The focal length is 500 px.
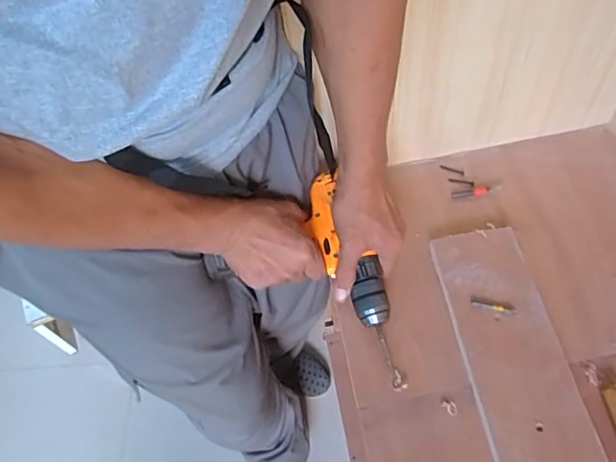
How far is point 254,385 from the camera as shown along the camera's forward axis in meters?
0.668

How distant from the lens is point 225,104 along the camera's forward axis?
0.410m

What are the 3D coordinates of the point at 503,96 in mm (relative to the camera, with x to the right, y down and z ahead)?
(251, -170, 641)

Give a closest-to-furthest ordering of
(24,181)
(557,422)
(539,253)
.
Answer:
(24,181) < (557,422) < (539,253)

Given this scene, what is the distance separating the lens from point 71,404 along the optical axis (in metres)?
1.497

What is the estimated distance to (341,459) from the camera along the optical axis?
110.6 cm

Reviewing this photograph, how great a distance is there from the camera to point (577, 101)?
2.191 feet

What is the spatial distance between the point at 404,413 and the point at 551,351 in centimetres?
17.2

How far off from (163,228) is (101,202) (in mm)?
63

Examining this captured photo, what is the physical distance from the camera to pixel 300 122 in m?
0.564

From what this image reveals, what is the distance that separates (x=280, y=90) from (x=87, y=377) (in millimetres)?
1336

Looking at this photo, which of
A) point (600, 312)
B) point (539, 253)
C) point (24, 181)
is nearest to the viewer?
point (24, 181)

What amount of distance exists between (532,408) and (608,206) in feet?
1.006

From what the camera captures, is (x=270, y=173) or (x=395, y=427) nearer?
(x=395, y=427)

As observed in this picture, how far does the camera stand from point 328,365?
1211 millimetres

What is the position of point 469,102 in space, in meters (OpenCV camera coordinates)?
(0.206, -0.161, 0.640)

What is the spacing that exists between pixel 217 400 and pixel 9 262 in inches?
10.86

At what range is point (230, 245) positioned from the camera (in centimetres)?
53.2

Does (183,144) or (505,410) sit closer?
(183,144)

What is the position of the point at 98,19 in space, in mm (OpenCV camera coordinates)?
(-119, -120, 303)

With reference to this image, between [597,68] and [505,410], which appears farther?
[597,68]

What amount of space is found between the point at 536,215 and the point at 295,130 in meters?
0.334

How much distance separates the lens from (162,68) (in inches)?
13.68
